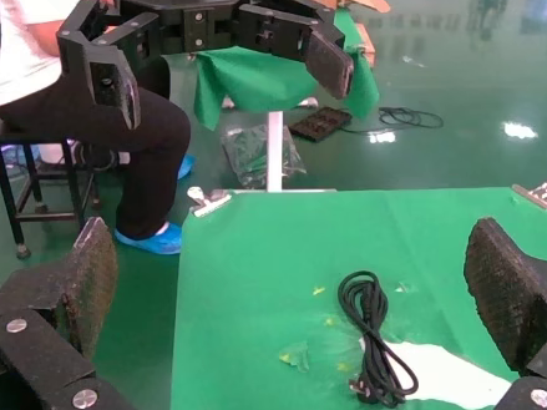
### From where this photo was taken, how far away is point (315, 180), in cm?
210.3 centimeters.

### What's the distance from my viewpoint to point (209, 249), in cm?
78.5 centimeters.

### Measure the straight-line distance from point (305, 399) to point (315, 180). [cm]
155.2 centimeters.

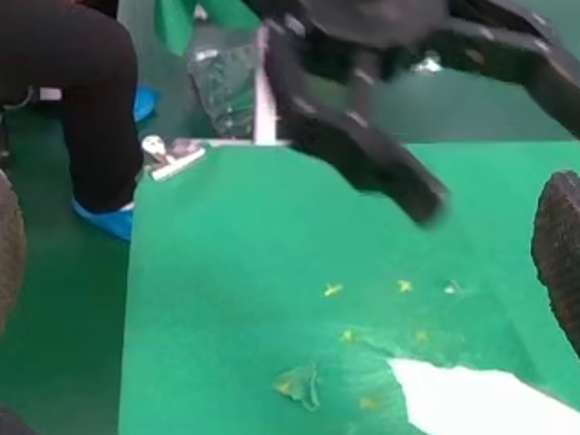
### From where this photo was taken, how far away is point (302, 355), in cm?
67.0 centimeters.

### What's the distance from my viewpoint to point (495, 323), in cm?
70.7 centimeters.

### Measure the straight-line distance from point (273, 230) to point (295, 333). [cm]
13.8 centimeters.

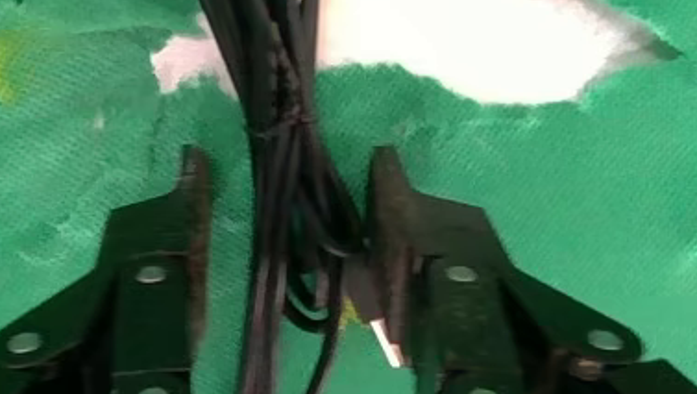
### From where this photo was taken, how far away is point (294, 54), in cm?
14.0 centimeters.

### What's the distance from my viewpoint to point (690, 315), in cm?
20.1 centimeters.

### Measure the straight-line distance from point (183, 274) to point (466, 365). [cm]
3.7 centimeters.

